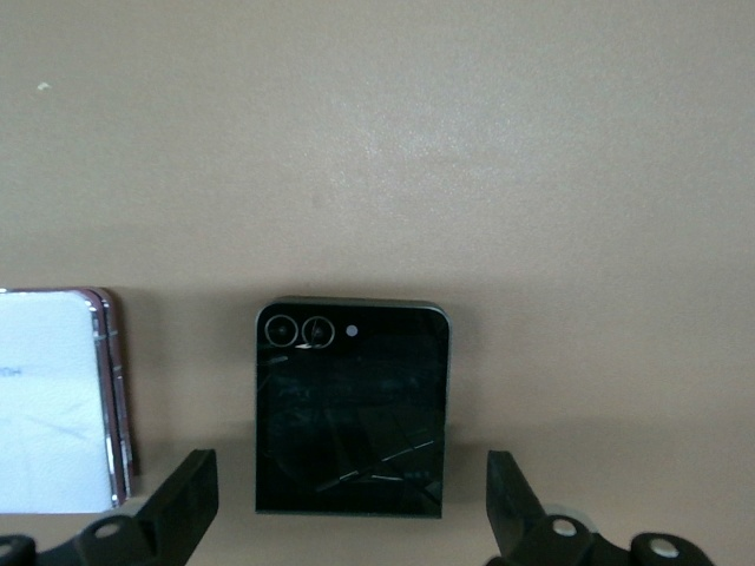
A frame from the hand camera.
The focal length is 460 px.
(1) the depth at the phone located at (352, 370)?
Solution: Roughly 16.2 centimetres.
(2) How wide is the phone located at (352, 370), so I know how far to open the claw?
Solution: Roughly 6.8 centimetres.
